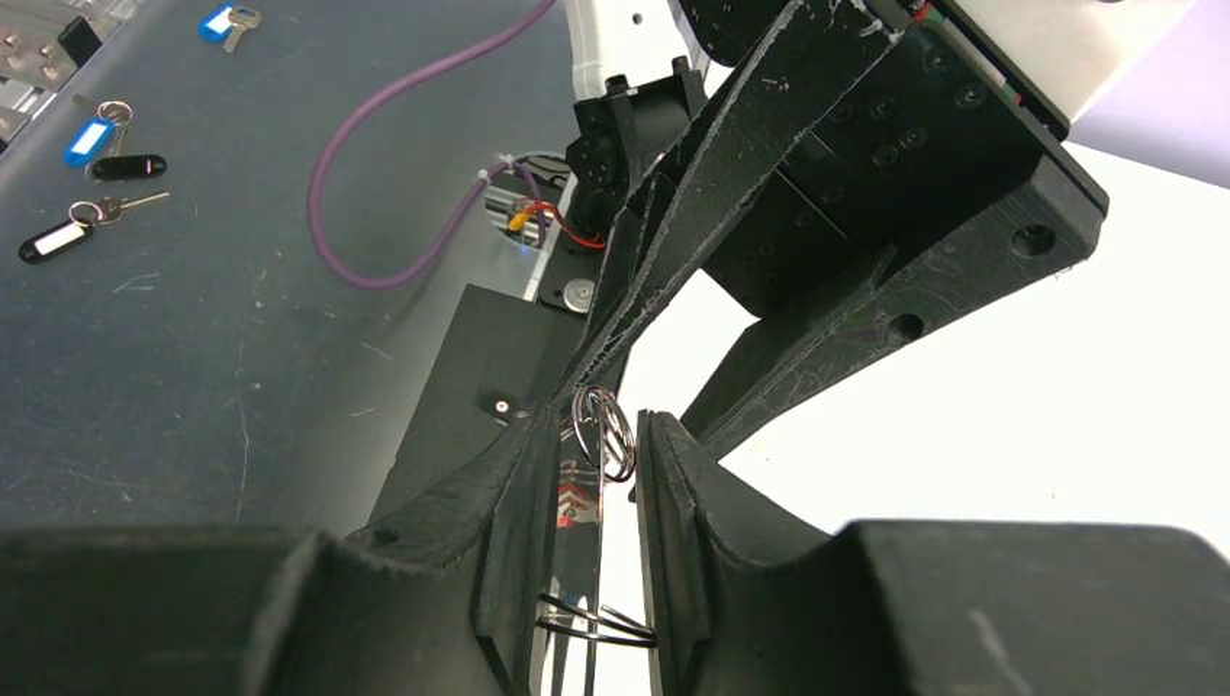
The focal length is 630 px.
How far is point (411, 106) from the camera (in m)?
0.548
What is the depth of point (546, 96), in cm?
57.5
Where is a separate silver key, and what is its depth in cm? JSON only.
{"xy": [113, 206], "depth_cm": 46.9}
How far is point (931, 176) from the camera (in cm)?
14.5
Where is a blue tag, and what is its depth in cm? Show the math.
Pixel: (92, 138)
Opposite edges: (69, 164), (107, 121)
Span in the image = sqrt((107 - 69)**2 + (164 - 121)**2) = 57 px
Real span ~ 4.5 cm
Depth = focal length * real span / span in the image = 630 * 4.5 / 57 = 49.7 cm
